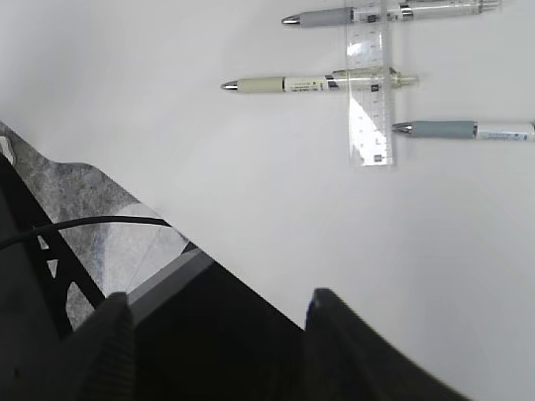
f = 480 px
lateral move to align with the ruler near column 369, row 51: 12 cm right
shift to point the gripper at the grey pen near column 463, row 3: 17 cm right and 6 cm up
remaining stroke from the gripper tips to the grey pen near column 463, row 3: 25 cm
the ruler near column 369, row 51 range from camera: 36 cm
